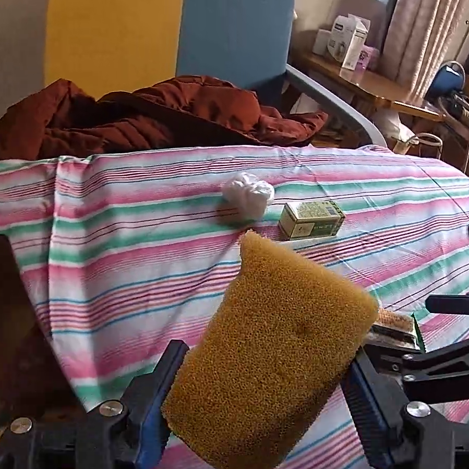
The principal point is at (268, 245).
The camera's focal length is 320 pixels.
Input: Where would the sponge be in the camera's coordinate system (x right, y up, z backward)? Give x, y, z in m.
Output: 0.008, -0.021, -0.101
